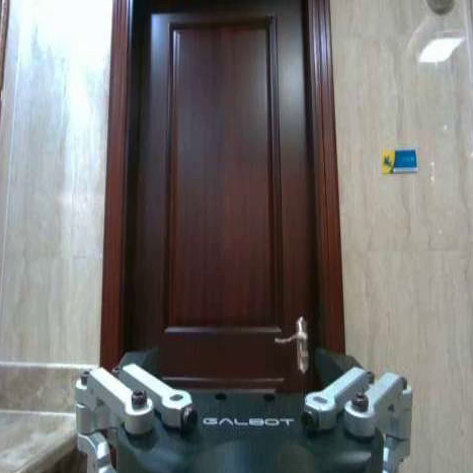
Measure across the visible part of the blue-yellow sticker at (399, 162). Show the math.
True size ≈ 11.8 cm
Edge pixels: (382, 162), (416, 162)
Size in the image = 416 - 382 = 34 px
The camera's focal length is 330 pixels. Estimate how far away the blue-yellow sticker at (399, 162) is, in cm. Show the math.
Distance from the camera = focal length × true size / size in the image = 330 × 11.8 / 34 = 114.5 cm
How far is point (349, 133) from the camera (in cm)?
117.3
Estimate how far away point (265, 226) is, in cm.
125.0
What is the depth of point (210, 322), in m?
1.22
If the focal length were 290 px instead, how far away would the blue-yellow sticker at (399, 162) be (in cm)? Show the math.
Distance from the camera = focal length × true size / size in the image = 290 × 11.8 / 34 = 100.6 cm
